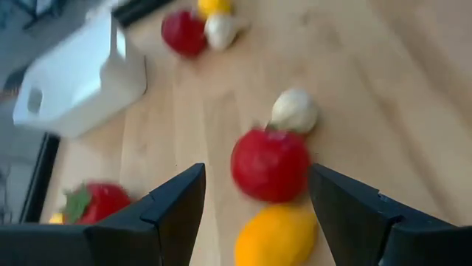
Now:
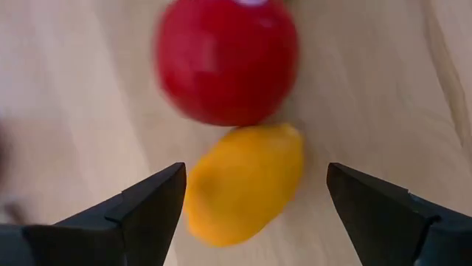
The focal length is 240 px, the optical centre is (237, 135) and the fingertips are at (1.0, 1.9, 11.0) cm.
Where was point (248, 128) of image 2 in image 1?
[278, 204]
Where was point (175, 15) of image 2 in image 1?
[243, 142]
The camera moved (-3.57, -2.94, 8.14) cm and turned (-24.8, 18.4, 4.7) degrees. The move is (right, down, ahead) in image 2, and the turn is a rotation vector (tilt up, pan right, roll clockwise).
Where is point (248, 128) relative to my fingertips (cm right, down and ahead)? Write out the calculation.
In image 1: (278, 204)
Lens distortion: small
Corrected for the turn = (278, 204) rotated by (24.8, -18.4, -4.7) degrees = (200, 97)
Disparity in x = 200 − 248 = -48 px
Pixels from centre = 200 − 237 = -37 px
Depth = (focal length × move right − pixels from centre × move ahead) ÷ disparity = (240 × (-3.57) − (-37) × 8.14) ÷ (-48) = (-856.8 − (-301.18)) ÷ (-48) = -555.62 ÷ (-48) = 11.6 cm
Right of the camera = (x − centre x) × depth ÷ focal length = (248 − 237) × 11.6 ÷ 240 = 0.5 cm
Down from the camera = (y − centre y) × depth ÷ focal length = (128 − 135) × 11.6 ÷ 240 = -0.3 cm
Offset = (right, down, depth) − fingertips = (0.5, -0.3, 11.6) − (1.0, 1.9, 11.0) = (-0.5, -2.2, 0.6) cm
Between the fingers? no
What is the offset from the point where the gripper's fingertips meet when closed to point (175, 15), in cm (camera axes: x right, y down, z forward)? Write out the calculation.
In image 1: (243, 142)
Lens distortion: small
Corrected for the turn = (243, 142) rotated by (24.8, -18.4, -4.7) degrees = (155, 32)
Disparity in x = 155 − 175 = -20 px
Pixels from centre = 155 − 237 = -82 px
Depth = (focal length × move right − pixels from centre × move ahead) ÷ disparity = (240 × (-3.57) − (-82) × 8.14) ÷ (-20) = (-856.8 − (-667.48)) ÷ (-20) = -189.32 ÷ (-20) = 9.5 cm
Right of the camera = (x − centre x) × depth ÷ focal length = (175 − 237) × 9.5 ÷ 240 = -2.5 cm
Down from the camera = (y − centre y) × depth ÷ focal length = (15 − 135) × 9.5 ÷ 240 = -4.8 cm
Offset = (right, down, depth) − fingertips = (-2.5, -4.8, 9.5) − (1.0, 1.9, 11.0) = (-3.5, -6.7, -1.5) cm
Between the fingers? no
